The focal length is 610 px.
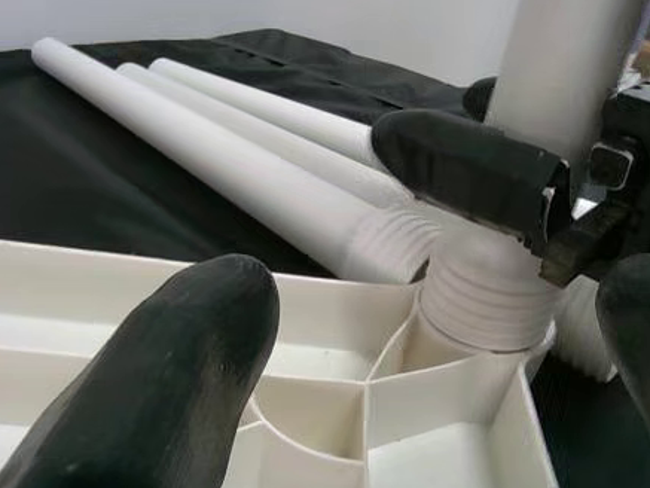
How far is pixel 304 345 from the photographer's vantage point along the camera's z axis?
232 mm

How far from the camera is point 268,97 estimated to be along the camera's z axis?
0.431 metres

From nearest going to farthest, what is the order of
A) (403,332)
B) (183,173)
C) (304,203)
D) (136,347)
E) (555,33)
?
(136,347) < (555,33) < (403,332) < (304,203) < (183,173)

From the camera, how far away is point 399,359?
0.737 ft

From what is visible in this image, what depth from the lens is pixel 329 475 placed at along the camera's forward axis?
0.552ft

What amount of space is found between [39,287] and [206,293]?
0.581 feet

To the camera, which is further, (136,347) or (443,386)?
(443,386)

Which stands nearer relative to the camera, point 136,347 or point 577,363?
point 136,347

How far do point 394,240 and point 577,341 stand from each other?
8.4 cm

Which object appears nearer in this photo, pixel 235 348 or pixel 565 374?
pixel 235 348

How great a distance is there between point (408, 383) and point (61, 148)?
0.287 metres

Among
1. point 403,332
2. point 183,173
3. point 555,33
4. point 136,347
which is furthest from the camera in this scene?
point 183,173

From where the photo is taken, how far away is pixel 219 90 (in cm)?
44.7

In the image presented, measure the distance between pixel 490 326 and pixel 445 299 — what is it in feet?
0.061

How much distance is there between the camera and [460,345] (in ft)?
0.689

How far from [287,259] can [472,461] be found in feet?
0.458

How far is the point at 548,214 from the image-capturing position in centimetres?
16.7

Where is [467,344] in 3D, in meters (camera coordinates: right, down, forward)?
(0.051, 0.035, 0.209)

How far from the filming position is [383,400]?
0.624 feet

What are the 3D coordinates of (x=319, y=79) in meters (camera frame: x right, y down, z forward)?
(-0.004, -0.159, 0.590)

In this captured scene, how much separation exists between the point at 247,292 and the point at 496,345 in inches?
5.45

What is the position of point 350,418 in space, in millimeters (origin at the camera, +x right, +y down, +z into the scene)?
(8, 55, 191)

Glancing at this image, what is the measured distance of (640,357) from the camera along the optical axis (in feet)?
0.268
